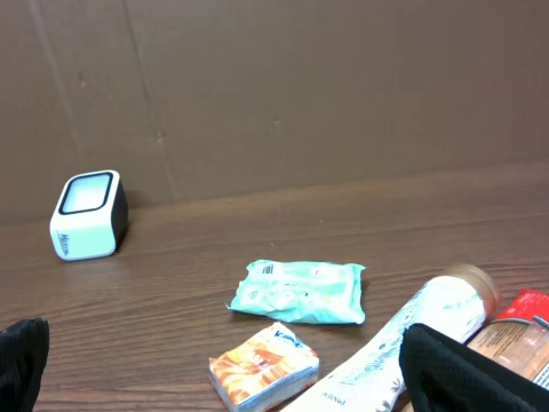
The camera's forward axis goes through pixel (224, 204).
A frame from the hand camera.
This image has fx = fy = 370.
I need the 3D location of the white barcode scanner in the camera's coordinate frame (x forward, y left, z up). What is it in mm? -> (515, 188, -25)
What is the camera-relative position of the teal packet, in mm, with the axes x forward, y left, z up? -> (351, -70, -83)
